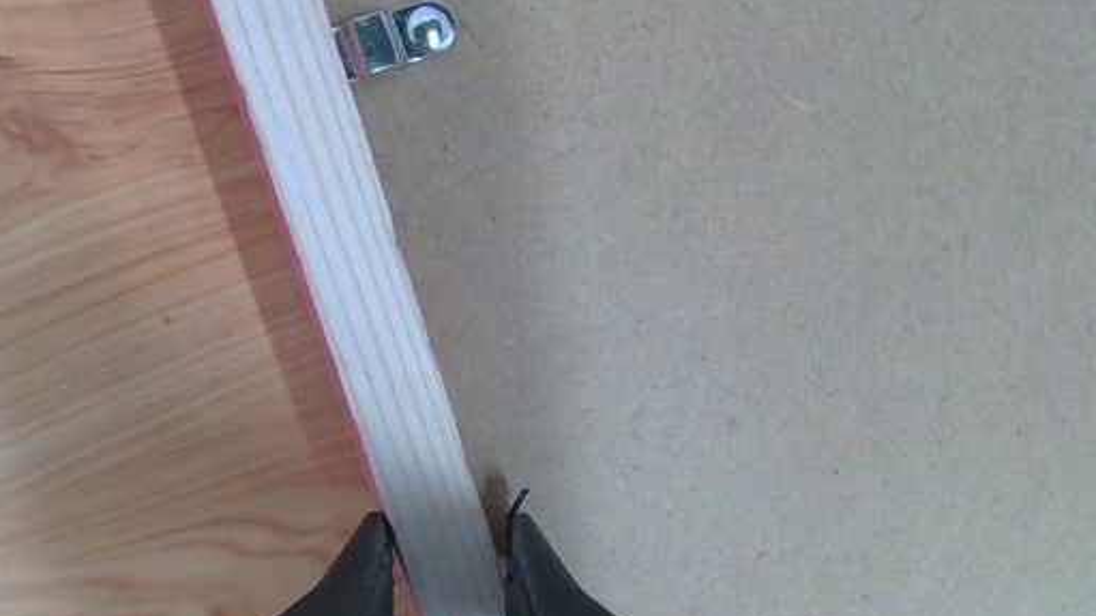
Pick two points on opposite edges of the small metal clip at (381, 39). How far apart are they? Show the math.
Physical span ≈ 1.8 cm
Edges: (339, 54), (453, 16)
Apparent span = √((453 - 339)² + (54 - 16)²) = 120 px
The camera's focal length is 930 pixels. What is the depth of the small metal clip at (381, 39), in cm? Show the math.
Distance = focal length × physical span / apparent span = 930 × 1.8 / 120 = 13.9 cm
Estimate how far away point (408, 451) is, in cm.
14.2
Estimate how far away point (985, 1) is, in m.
0.160
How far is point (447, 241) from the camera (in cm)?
14.8
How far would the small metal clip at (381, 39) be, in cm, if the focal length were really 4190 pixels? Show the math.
Distance = focal length × physical span / apparent span = 4190 × 1.8 / 120 = 62.9 cm
